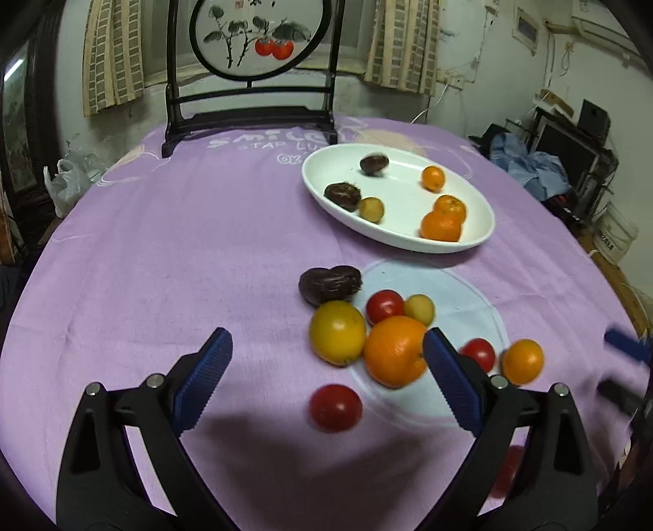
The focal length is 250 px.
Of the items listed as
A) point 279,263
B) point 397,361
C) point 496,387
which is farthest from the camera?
point 279,263

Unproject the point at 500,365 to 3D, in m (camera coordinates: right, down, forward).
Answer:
(0.147, 0.089, 0.160)

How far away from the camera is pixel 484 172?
0.45 metres

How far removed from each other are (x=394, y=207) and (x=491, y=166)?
0.42m

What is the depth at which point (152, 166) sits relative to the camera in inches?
13.39

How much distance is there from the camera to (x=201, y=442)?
4.20 inches

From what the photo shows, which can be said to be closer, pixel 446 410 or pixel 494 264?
pixel 446 410

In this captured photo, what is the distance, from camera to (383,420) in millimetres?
132

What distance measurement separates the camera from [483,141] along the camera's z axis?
102.2cm

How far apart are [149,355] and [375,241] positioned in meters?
0.23

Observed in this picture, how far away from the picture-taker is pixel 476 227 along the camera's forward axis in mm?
279

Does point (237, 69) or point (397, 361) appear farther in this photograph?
point (237, 69)

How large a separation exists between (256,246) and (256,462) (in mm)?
183

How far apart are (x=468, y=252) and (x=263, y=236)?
9.03 inches

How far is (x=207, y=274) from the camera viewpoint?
0.20 metres

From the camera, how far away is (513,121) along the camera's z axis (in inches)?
41.81

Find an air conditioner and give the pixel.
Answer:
[600, 24]

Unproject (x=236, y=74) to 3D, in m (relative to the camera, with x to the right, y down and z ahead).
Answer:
(-0.185, -0.380, 0.389)
